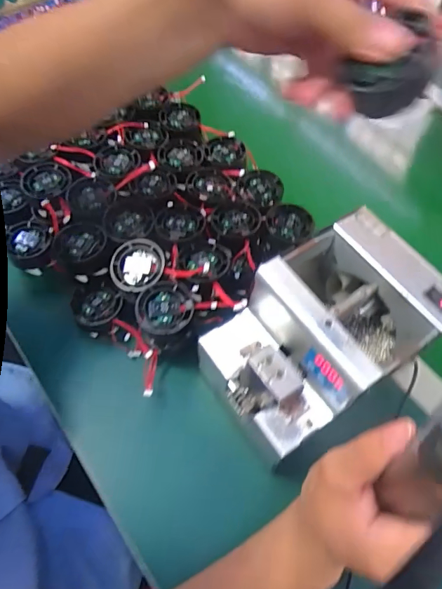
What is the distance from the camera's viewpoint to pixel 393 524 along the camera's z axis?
9.07 inches

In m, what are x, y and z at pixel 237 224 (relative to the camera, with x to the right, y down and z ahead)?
(0.017, -0.074, 0.450)

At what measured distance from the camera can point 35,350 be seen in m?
0.464

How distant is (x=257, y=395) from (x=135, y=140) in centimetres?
33.4

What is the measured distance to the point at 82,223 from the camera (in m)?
0.435

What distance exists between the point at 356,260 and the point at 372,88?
15.0 centimetres

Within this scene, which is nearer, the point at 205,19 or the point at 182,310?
the point at 205,19

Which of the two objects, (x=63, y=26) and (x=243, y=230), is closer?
(x=63, y=26)

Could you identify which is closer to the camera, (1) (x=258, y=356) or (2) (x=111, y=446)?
(1) (x=258, y=356)

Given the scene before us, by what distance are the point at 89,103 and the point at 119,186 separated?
0.444 ft

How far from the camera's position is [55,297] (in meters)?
0.469

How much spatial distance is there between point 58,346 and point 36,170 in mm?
195

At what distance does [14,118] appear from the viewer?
341 mm

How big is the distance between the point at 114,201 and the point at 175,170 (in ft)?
0.258

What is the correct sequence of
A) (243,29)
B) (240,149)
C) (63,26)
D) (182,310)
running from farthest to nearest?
(240,149), (182,310), (63,26), (243,29)

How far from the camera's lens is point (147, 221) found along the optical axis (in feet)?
1.453

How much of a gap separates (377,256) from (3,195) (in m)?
0.416

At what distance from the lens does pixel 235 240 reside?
1.451 ft

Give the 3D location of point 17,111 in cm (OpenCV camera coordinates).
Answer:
(-16.2, -14.6, 33.7)

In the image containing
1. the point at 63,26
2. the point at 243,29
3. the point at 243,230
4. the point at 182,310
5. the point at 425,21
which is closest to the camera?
the point at 425,21

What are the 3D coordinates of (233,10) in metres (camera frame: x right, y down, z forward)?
(0.007, -0.173, 0.259)

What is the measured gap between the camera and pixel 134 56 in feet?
0.970

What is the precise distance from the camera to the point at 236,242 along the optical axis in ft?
1.457
